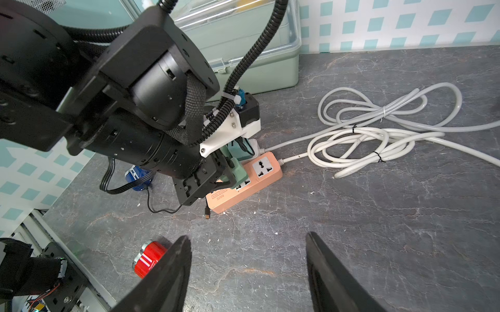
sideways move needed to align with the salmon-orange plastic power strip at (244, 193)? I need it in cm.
left: 0.5 centimeters
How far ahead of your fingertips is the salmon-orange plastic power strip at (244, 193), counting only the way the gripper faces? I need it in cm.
20.9 centimeters
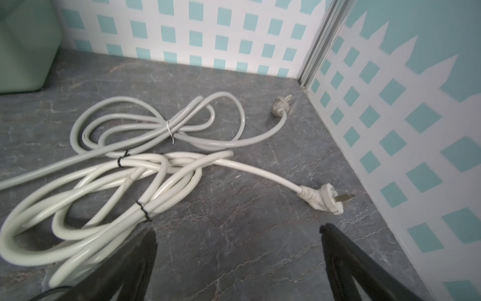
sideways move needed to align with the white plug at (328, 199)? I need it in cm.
right: 10.9 centimeters
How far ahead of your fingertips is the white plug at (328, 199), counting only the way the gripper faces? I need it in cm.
9.2 centimeters
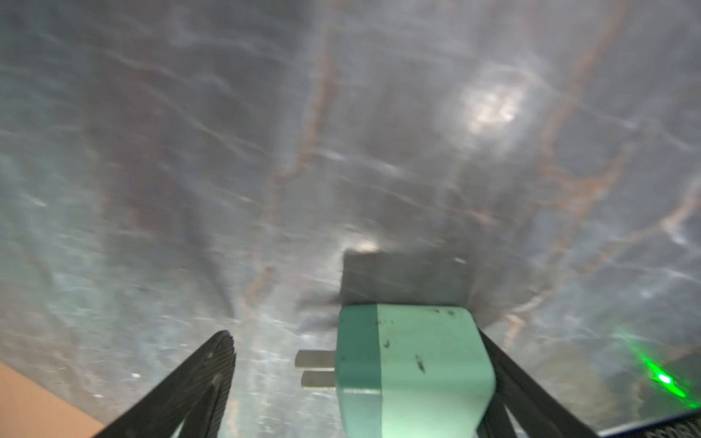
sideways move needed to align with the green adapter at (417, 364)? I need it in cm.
right: 2.1 centimeters
